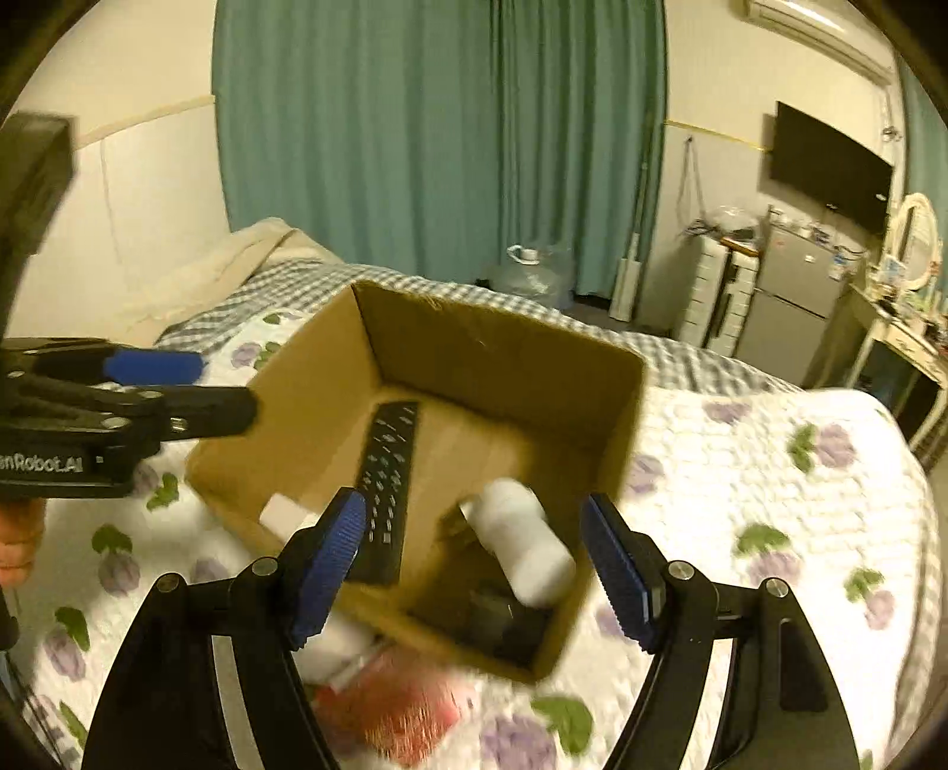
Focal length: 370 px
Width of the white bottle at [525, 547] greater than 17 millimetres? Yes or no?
Yes.
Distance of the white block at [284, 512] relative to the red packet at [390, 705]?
134 millimetres.
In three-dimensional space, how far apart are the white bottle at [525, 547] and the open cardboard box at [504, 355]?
136 millimetres.
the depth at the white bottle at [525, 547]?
159 millimetres.
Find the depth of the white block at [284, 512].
202 millimetres.
